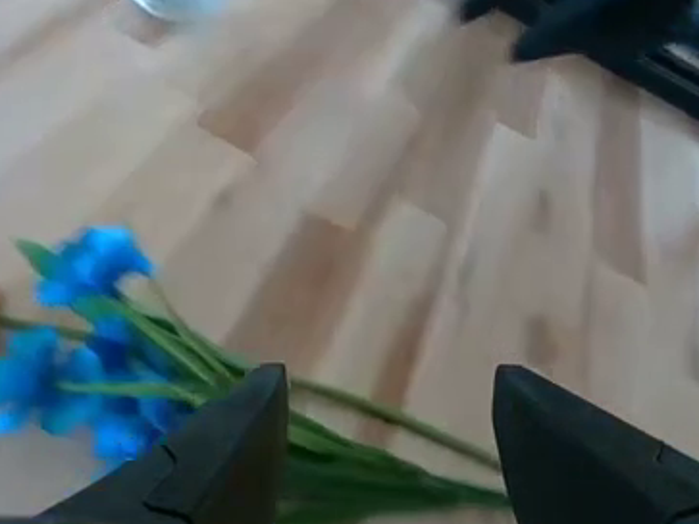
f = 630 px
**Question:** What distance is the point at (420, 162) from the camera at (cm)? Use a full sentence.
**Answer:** From the lens, the point at (420, 162) is about 42.3 cm away.

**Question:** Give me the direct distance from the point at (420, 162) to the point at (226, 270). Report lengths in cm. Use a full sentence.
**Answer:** The Euclidean distance from the point at (420, 162) to the point at (226, 270) measures 17.4 cm.

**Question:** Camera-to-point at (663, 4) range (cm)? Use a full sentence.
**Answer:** The picture puts the point at (663, 4) at a depth of 29.4 cm.

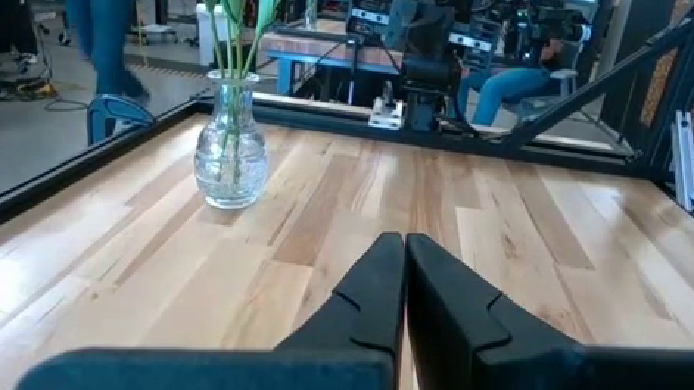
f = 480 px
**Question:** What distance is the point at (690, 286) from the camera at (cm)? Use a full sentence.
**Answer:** From the lens, the point at (690, 286) is about 45.0 cm away.

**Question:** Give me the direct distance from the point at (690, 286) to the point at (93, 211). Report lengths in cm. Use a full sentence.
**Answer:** The Euclidean distance from the point at (690, 286) to the point at (93, 211) measures 58.1 cm.

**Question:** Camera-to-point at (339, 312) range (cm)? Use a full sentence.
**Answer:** The picture puts the point at (339, 312) at a depth of 6.9 cm.

